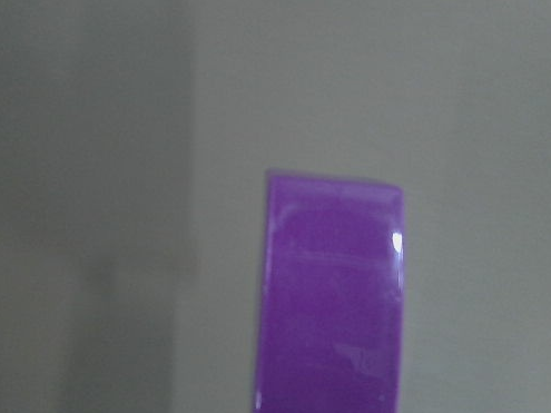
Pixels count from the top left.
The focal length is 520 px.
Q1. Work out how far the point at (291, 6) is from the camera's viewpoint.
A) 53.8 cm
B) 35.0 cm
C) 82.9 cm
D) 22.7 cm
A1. D)

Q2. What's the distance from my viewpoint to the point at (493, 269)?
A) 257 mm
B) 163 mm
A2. A)

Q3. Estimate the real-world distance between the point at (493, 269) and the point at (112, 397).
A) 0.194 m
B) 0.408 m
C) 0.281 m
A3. A)

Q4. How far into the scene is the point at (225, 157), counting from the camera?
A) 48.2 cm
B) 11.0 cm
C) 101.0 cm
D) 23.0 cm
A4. D)

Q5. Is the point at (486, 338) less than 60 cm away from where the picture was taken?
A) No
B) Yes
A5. B)

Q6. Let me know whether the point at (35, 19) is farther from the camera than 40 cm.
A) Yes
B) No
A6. B)

